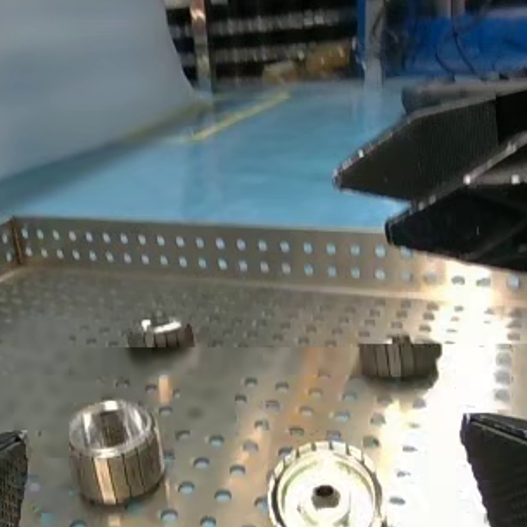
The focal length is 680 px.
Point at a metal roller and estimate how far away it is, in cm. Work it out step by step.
Position in the image: (116, 455)
Opposite edges: (107, 401), (123, 501)
Apparent size = sqrt((123 - 107)^2 + (501 - 401)^2) = 101 px
Physical size: about 4.1 cm
Depth = focal length * physical size / apparent size = 680 * 4.1 / 101 = 27.6 cm
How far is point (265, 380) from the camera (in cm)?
33.7
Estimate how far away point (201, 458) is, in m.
0.29
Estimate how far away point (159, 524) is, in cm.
25.6
